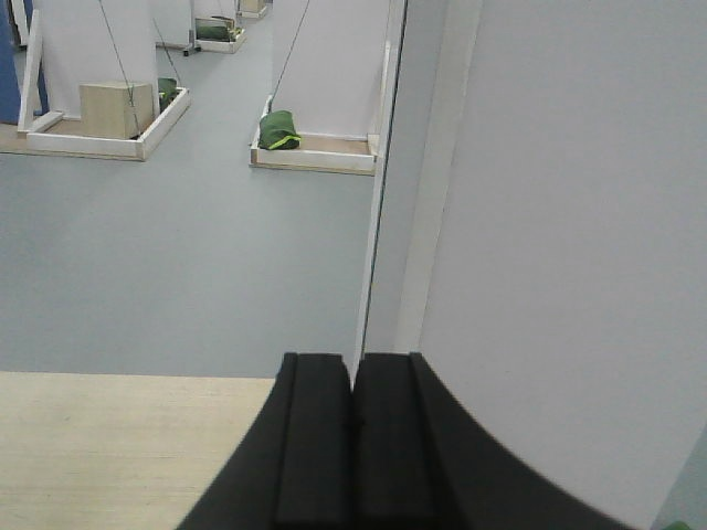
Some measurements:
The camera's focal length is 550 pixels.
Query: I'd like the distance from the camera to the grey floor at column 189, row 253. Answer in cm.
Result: 192.2
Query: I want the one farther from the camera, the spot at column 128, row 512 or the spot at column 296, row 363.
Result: spot at column 128, row 512
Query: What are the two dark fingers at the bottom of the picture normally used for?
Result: Gripping and holding objects
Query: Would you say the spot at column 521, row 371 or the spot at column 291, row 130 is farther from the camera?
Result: spot at column 291, row 130
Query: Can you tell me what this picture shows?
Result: A dark gripper points over a light wooden surface towards a room with a smooth floor, large white panels and low white frames holding green bundles and a box-like block.
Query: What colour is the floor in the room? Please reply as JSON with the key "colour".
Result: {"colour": "grey"}
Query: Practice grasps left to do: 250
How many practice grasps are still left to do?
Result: There are 250 practice grasps left to do.
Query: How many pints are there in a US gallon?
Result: 8 pints
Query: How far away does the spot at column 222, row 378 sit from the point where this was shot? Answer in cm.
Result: 136.8
